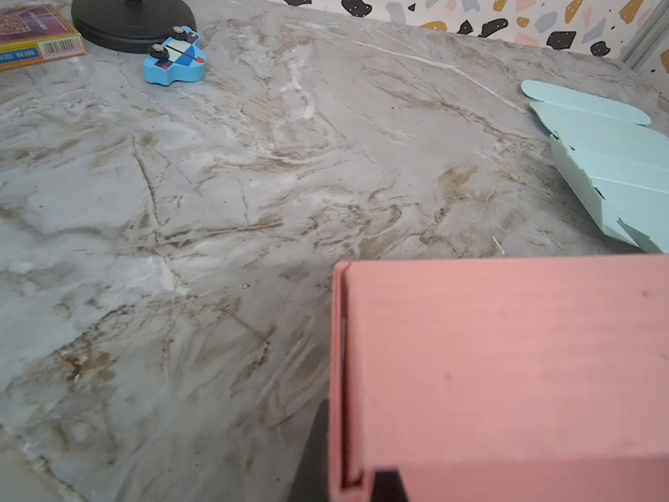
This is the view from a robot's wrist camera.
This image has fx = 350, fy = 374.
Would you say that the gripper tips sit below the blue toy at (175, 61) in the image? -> yes
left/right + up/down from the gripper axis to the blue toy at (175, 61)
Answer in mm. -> 150 millimetres left, then 64 millimetres up
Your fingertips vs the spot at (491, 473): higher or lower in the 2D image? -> higher
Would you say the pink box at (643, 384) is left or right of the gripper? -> right
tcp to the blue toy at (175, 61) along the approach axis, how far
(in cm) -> ~28.8 centimetres
